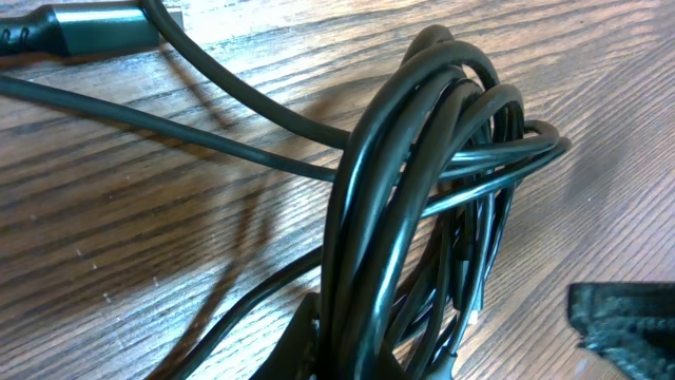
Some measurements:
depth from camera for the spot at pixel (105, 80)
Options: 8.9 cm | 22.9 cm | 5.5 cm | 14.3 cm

8.9 cm

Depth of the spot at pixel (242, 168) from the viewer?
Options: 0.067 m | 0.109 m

0.109 m

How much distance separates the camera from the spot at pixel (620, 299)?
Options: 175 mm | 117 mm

117 mm

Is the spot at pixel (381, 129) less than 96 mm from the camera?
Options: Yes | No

Yes

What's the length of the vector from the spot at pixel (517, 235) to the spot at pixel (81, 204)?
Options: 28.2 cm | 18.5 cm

18.5 cm

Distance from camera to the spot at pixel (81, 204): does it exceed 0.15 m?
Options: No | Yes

No

